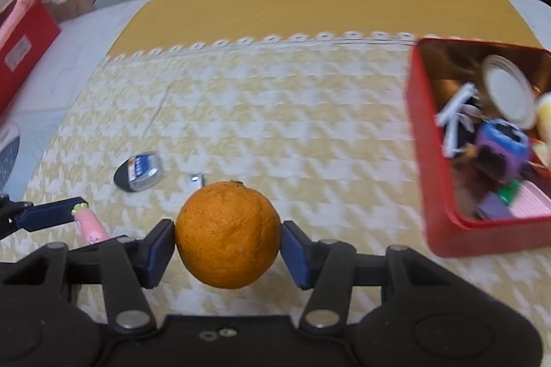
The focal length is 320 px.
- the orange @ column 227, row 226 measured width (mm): 45
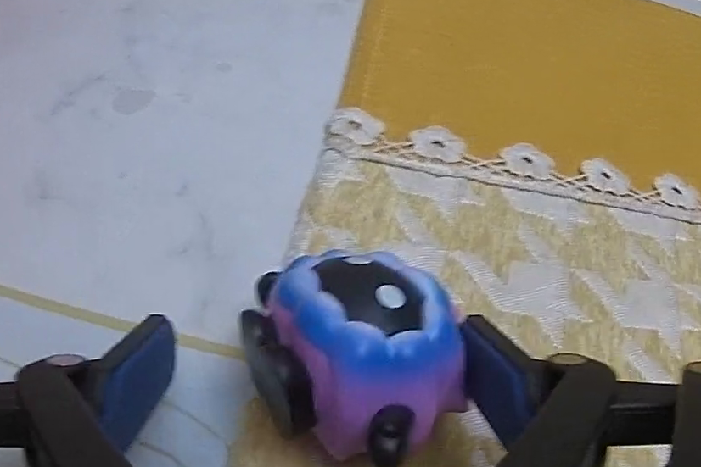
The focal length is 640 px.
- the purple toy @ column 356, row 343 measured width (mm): 47
